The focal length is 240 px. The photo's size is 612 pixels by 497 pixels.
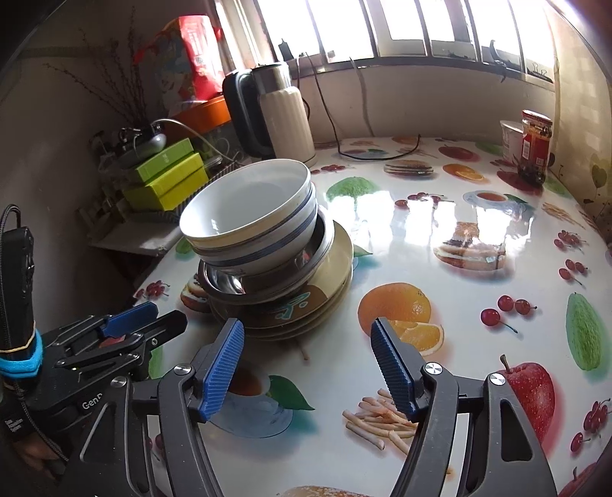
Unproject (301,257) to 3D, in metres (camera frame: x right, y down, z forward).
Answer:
(-0.003, -0.002, 0.176)

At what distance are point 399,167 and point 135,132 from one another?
24.55 inches

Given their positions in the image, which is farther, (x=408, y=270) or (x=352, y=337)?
(x=408, y=270)

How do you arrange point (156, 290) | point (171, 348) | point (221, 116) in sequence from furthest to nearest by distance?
point (221, 116) > point (156, 290) > point (171, 348)

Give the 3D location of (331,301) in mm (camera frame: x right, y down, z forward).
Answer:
(20, 33, 185)

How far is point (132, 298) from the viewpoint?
0.987 ft

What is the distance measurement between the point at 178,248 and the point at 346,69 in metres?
0.587

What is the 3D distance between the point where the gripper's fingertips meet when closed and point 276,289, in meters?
0.044

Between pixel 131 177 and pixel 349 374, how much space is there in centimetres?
67.4

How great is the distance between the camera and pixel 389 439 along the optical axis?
0.117 m

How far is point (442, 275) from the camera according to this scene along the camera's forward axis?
0.202m

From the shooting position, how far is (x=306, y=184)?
0.507ft

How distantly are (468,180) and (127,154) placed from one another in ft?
2.338

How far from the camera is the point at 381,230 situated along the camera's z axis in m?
0.272

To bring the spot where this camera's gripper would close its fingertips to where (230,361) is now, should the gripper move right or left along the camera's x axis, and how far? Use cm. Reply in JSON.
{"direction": "left", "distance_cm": 3.4}

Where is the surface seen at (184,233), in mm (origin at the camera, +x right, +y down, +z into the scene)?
(-85, -19, 149)

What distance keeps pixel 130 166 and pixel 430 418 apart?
0.653m

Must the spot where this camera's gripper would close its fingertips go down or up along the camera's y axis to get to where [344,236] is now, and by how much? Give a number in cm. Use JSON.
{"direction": "up", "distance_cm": 5.8}

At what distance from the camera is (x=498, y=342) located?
0.448ft

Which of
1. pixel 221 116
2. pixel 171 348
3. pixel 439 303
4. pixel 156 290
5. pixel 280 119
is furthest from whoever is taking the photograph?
pixel 221 116

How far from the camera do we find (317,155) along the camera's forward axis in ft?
1.711

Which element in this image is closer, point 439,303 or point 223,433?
point 223,433

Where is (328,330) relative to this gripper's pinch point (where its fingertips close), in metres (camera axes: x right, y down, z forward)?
(0.019, 0.024, 0.067)

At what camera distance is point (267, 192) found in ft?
0.659

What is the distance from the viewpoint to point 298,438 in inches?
5.24

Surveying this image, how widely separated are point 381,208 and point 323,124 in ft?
1.392
